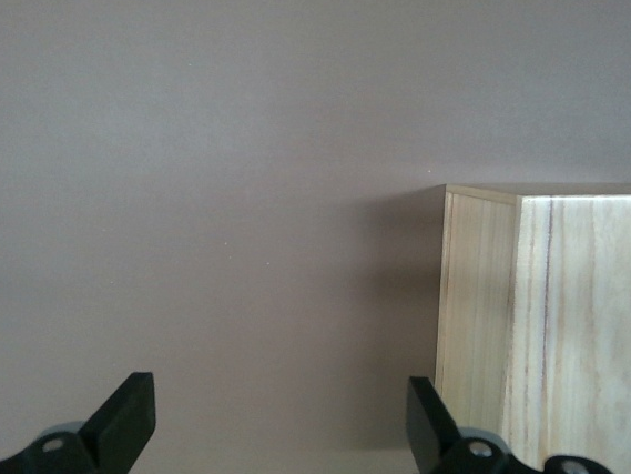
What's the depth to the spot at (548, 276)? Approximately 40.8 centimetres
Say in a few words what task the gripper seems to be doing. Possibly approaching a wooden object
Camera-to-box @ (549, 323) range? Approximately 41.6 centimetres
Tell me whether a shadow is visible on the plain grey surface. Yes, there is a dark shadow on the grey surface.
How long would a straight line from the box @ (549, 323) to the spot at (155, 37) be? Approximately 57.5 centimetres
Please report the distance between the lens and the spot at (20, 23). Approximately 55.1 centimetres
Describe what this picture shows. A pale wooden box-like object with visible grain sits at the right on a plain greyish surface, with two black gripper fingers reaching in from the bottom.
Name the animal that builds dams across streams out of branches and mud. The beaver builds dams out of branches and mud.
